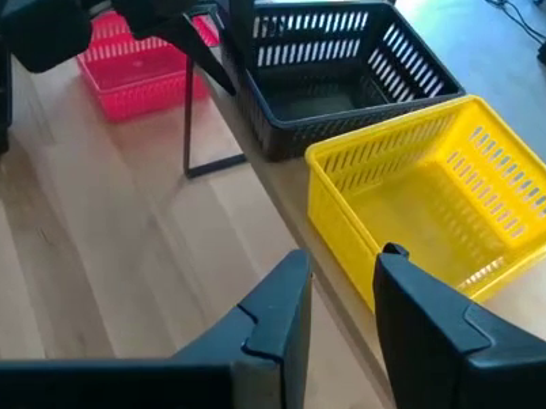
Q: gripper pushed 10 cm where it points... still short of the black basket at (x=341, y=72)? Yes or no?
A: yes
Q: distance from fingertips to the yellow basket at (x=432, y=182) (cm)? Leave out the unit.
A: 23.7
